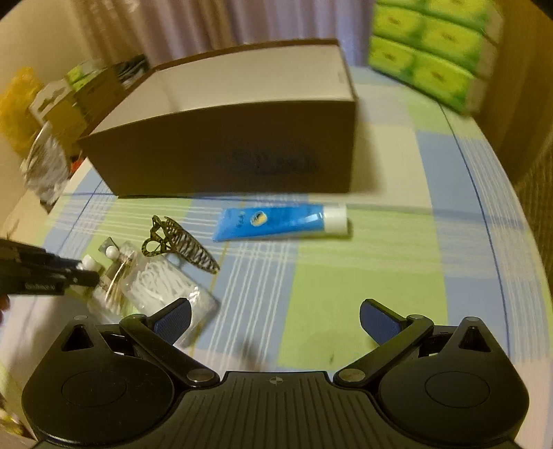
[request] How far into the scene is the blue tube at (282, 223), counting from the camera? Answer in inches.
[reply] ~10.0 in.
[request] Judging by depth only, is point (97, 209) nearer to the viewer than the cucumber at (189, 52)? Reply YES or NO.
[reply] I can't tell, because I don't see any cucumber.
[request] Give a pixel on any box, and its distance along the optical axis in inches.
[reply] (225, 155), 10.1 in
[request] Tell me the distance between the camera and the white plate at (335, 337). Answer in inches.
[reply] I can't tell, because I don't see any white plate.
